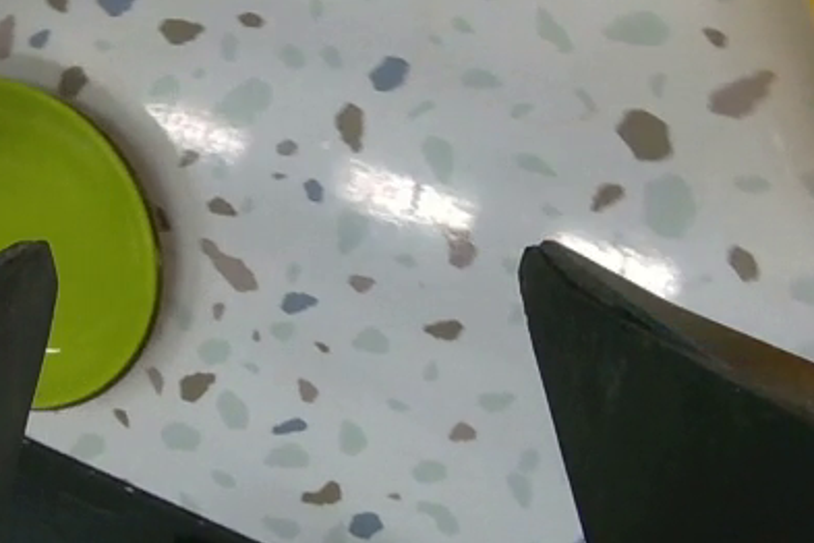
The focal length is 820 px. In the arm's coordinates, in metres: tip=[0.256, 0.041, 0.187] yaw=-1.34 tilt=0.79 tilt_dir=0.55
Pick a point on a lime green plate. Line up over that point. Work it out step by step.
Lime green plate: pixel (23, 170)
Spot straight below the gripper: (427, 146)
Offset right in the image ≈ -0.183 m
Offset up in the image ≈ -0.018 m
Image right, in the arm's axes = (cos(yaw), sin(yaw)) = (cos(-1.34), sin(-1.34)) = (0.229, -0.973)
Image up, in the arm's axes = (-sin(yaw), cos(yaw)) = (0.973, 0.229)
Move = offset right · image right + offset up · image up = -0.183 · (0.229, -0.973) + (-0.018) · (0.973, 0.229) = (-0.059, 0.174) m
New position = tip + move = (0.256, 0.041) + (-0.059, 0.174) = (0.197, 0.215) m
Distance to move = √((-0.059)² + 0.174²) = 0.184 m
Lined up before the move (within 0.02 m)? 0.184 ≥ 0.02, so no
